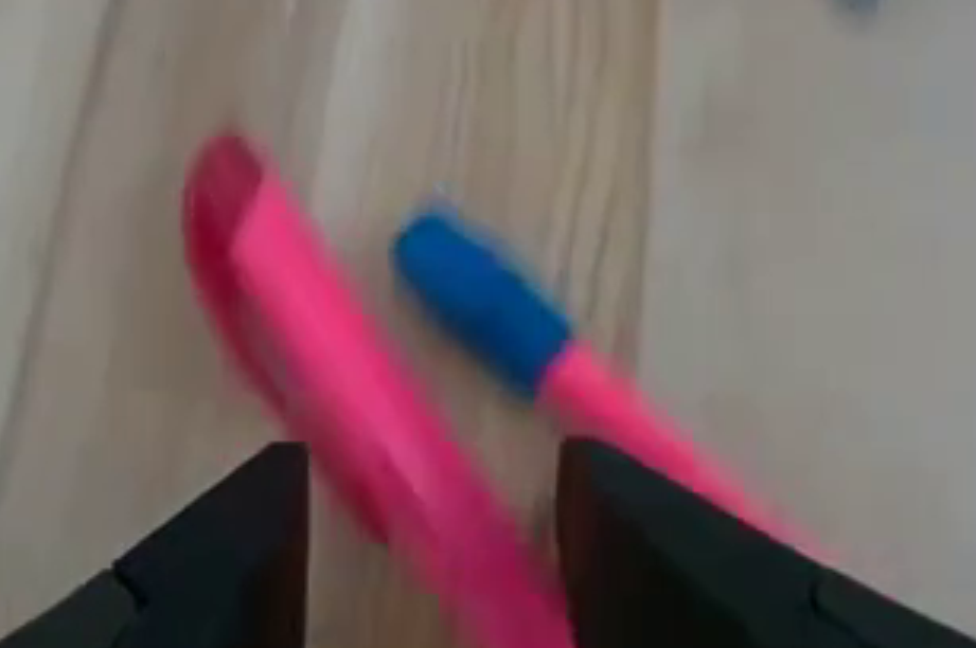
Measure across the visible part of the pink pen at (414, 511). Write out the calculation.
Real size ≈ 1.3 cm
Opposite edges: (380, 535), (474, 470)
Size in pixels = √((474 − 380)² + (535 − 470)²) = 114 px
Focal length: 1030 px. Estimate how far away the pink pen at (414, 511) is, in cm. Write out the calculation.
Depth = focal length × real size ÷ size in pixels = 1030 × 1.3 ÷ 114 = 11.7 cm
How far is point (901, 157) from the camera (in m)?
0.13
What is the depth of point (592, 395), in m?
0.12
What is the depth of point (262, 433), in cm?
12.6
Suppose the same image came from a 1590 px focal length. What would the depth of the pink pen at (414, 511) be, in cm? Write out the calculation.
Depth = focal length × real size ÷ size in pixels = 1590 × 1.3 ÷ 114 = 18.1 cm
